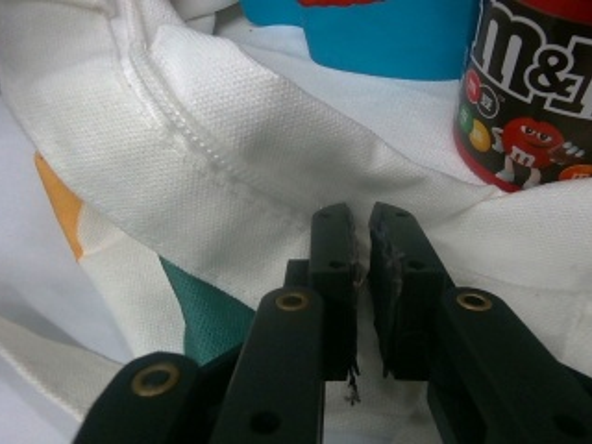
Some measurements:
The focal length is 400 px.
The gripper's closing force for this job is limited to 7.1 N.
If you stretched a string from the point at (367, 163) straight to the point at (502, 135), how long would it be? Roughly is fine.

Best guess: 2 inches.

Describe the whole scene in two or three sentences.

Two black gripper fingers reach over a white woven fabric item that has orange and green patches. A dark M&M's container with red edges stands at the upper right, and part of a bright blue object shows at the top.

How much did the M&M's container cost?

The photo doesn't show its price, so I can't tell.

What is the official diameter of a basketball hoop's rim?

18 inches (about 46 cm)

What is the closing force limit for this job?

7.1 N

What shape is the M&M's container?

It is cylindrical.

